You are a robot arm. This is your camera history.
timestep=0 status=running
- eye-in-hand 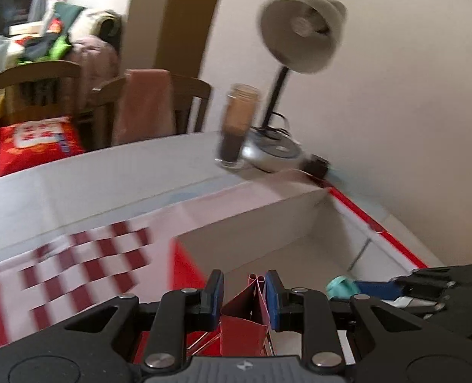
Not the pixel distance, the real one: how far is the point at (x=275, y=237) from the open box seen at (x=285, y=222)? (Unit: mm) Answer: 29mm.
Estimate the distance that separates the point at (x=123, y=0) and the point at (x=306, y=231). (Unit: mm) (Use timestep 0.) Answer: 2011mm.
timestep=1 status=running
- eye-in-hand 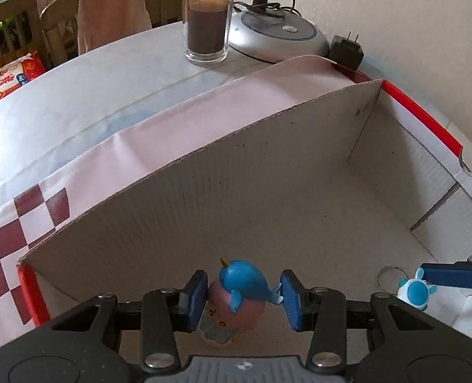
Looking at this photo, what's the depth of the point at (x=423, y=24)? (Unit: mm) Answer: 370mm.
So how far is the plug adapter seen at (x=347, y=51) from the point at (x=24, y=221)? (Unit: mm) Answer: 469mm.
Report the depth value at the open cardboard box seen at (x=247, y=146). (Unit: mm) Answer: 162mm.
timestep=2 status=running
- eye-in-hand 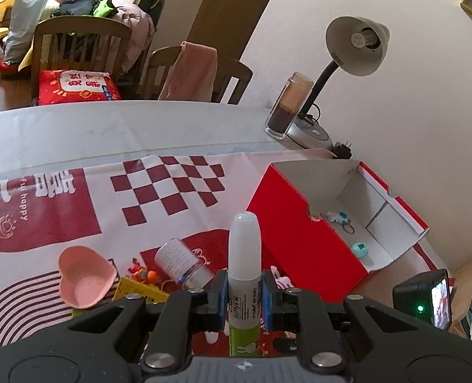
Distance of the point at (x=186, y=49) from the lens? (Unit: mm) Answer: 949mm.
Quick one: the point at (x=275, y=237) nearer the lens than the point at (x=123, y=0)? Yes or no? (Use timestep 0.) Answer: Yes.
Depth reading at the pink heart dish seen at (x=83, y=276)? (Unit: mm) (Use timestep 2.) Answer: 277mm.
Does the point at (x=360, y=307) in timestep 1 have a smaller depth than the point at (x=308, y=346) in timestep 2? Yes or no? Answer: No.
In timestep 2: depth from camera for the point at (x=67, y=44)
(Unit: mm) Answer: 1339mm.
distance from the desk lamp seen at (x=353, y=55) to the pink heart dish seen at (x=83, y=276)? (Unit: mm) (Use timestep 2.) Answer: 651mm.
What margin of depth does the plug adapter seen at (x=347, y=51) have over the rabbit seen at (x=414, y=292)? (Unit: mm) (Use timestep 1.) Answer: 213mm.
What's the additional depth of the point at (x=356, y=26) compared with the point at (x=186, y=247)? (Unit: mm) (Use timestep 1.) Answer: 289mm.
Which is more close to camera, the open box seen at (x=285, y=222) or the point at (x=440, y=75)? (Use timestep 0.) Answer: The open box seen at (x=285, y=222).
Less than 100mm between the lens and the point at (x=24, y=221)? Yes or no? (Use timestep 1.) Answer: No.
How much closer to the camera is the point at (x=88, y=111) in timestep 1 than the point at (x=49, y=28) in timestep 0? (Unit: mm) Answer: 1804mm.
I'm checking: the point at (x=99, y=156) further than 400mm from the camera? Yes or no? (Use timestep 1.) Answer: No.
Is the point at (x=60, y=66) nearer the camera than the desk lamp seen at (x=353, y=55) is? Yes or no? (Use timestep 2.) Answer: No.
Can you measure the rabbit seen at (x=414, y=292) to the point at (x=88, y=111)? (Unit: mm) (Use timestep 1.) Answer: 370mm.
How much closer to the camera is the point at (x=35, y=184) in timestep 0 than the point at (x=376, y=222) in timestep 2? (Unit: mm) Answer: 115mm.
